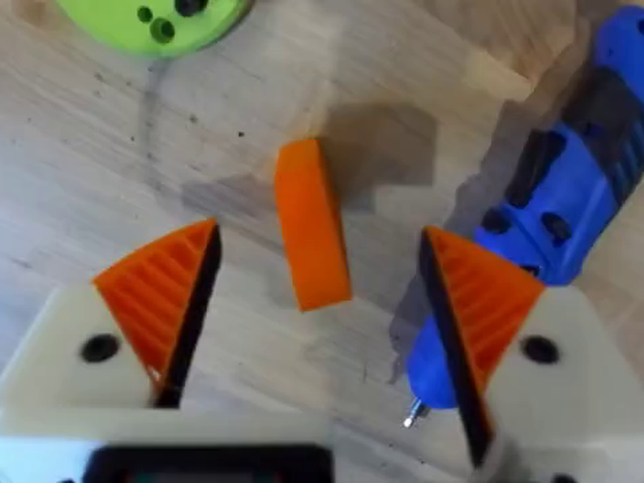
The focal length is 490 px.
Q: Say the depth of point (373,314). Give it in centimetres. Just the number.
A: 28.3
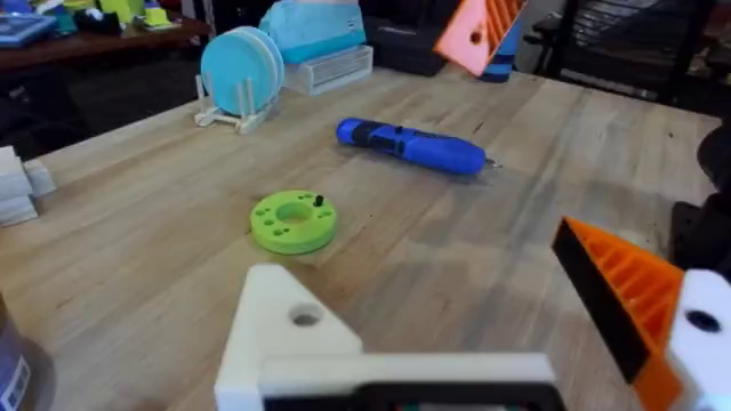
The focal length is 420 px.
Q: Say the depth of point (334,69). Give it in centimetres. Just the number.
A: 78.0
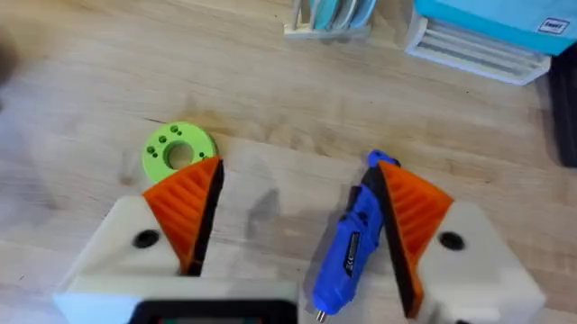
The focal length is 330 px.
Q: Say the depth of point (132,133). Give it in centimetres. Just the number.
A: 43.5
